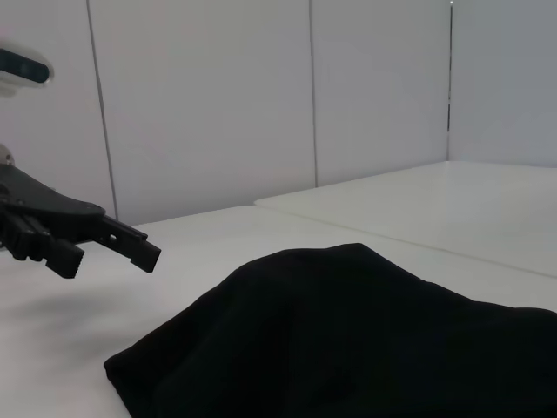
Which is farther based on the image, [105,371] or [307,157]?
[307,157]

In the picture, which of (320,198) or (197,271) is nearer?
(197,271)

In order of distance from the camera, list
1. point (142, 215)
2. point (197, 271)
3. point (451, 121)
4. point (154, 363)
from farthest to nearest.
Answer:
1. point (451, 121)
2. point (142, 215)
3. point (197, 271)
4. point (154, 363)

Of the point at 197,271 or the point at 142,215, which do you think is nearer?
the point at 197,271

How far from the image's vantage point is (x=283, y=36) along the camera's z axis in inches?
37.71

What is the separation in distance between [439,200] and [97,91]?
57.1 centimetres

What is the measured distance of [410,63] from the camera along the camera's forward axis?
3.762ft

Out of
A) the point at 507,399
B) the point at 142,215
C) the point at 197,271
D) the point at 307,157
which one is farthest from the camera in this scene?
the point at 307,157

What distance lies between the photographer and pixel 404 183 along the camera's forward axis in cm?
104.7

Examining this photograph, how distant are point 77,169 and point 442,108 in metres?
0.824

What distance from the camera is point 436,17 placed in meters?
1.163

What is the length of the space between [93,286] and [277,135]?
519 millimetres

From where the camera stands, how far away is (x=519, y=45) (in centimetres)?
109.4

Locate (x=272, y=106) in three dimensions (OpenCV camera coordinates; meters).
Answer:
(-0.020, -0.192, 0.975)

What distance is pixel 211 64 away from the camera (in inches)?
35.22

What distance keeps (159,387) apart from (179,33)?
25.74 inches

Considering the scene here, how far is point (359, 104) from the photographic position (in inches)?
42.83

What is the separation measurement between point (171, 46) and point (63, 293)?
465 millimetres

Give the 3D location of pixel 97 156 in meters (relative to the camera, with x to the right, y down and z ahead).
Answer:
(-0.289, -0.084, 0.822)

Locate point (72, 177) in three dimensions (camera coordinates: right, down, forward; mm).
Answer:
(-321, -50, 808)

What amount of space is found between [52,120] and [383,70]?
2.155ft

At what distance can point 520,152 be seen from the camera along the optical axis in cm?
115.0

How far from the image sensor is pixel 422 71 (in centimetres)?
117.2
